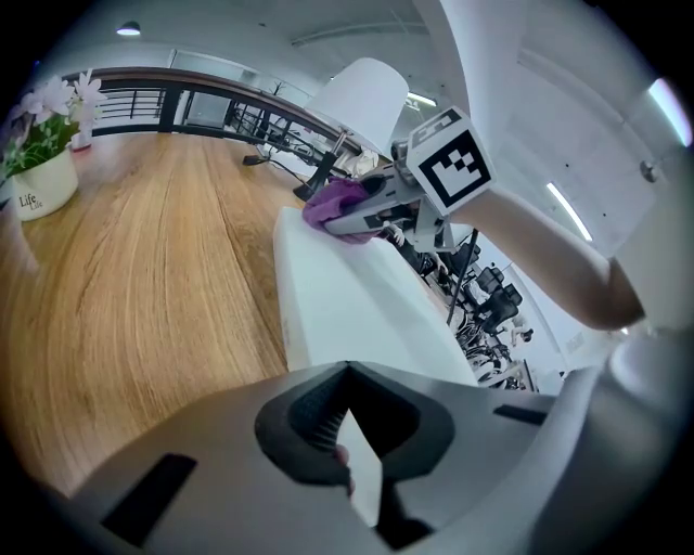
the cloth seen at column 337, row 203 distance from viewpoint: 17.9 cm.
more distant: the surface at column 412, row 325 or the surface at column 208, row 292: The surface at column 412, row 325.
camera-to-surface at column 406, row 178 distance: 14.4 cm.
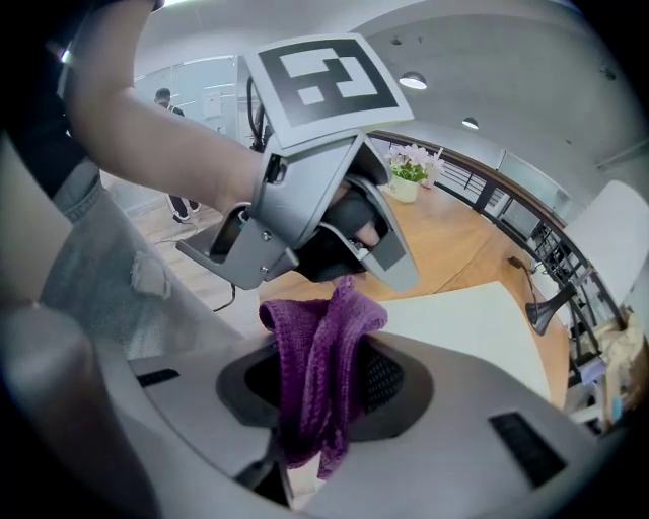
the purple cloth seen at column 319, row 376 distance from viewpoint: 6.3 cm.
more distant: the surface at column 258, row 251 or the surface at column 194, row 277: The surface at column 194, row 277.
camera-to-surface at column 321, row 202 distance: 7.3 cm.
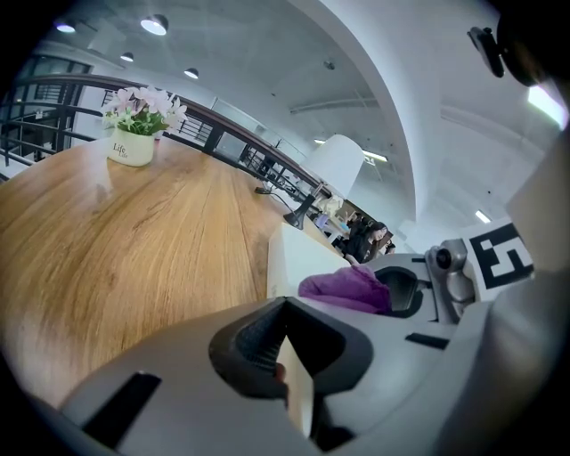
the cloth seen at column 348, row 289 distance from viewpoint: 10.7 cm.
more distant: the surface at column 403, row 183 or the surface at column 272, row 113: The surface at column 272, row 113.
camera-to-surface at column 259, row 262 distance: 24.7 cm.
